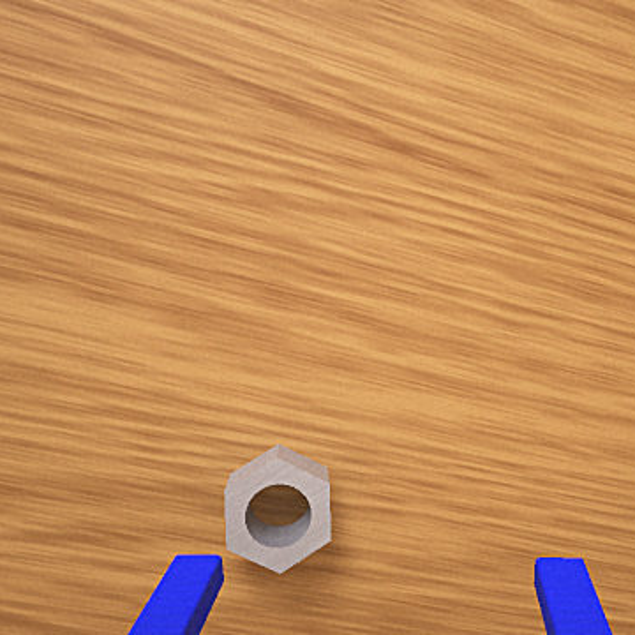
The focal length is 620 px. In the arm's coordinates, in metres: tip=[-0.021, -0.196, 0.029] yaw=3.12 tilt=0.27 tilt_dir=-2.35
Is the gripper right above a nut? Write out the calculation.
Nut: at (263, 535)
Spot straight below the gripper: (350, 462)
Error right in the picture: about -0.029 m
Error up in the picture: about -0.020 m
Picture right, in the arm's axes = (cos(yaw), sin(yaw)) = (cos(3.12), sin(3.12)) = (-1.000, 0.022)
Picture up, in the arm's axes = (-sin(yaw), cos(yaw)) = (-0.022, -1.000)
Move = error right * picture right + error up * picture up = -0.029 * (-1.000, 0.022) + (-0.020) * (-0.022, -1.000) = (0.029, 0.019) m
Target = tip + move = (-0.021, -0.196) + (0.029, 0.019) = (0.008, -0.177) m
Length of the move = sqrt(0.029^2 + 0.019^2) = 0.035 m
Lined up (within 0.02 m)? 0.035 >= 0.02, so no
